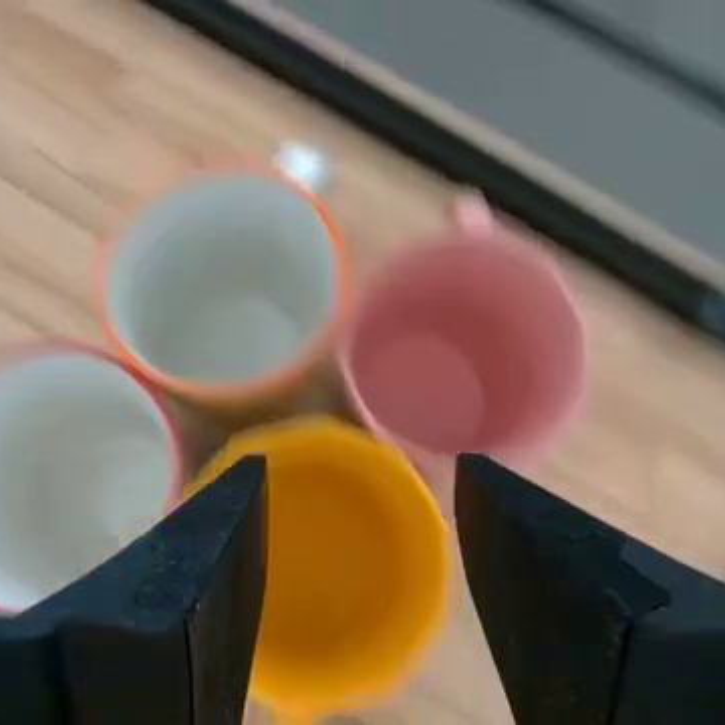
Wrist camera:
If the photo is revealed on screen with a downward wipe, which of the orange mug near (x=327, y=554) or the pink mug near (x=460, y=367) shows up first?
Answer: The pink mug
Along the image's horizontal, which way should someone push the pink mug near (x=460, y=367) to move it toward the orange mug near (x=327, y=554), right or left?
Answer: Left
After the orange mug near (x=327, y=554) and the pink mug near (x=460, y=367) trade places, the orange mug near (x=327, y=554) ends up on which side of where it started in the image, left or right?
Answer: Right
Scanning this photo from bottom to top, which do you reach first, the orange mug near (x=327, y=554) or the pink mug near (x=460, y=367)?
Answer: The orange mug
